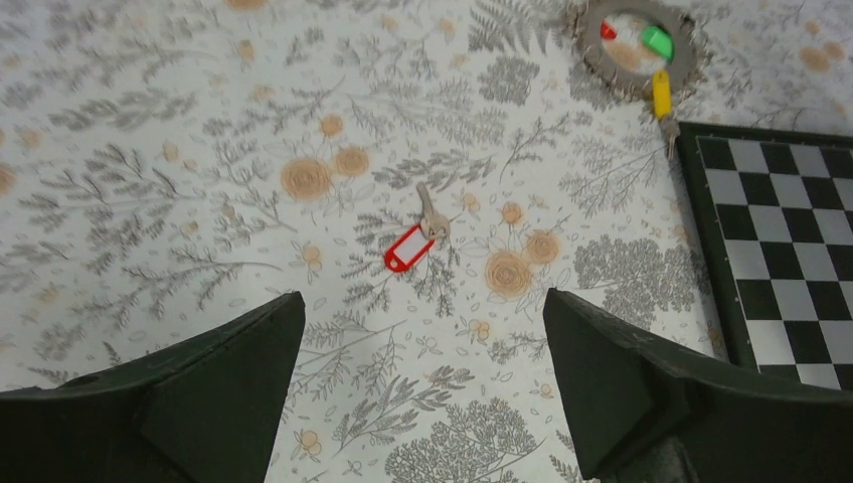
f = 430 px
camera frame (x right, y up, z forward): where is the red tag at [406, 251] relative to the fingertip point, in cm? (-1.5, 1.5, 19.5)
